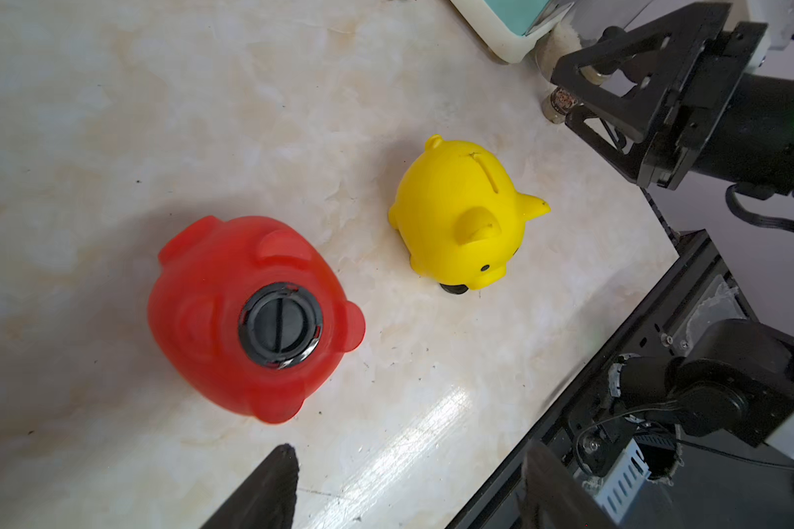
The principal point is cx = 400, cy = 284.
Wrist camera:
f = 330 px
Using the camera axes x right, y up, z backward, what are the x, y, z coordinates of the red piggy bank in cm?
-8.3, -2.2, -17.4
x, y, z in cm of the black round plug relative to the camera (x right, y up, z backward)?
-6.9, -2.5, -18.5
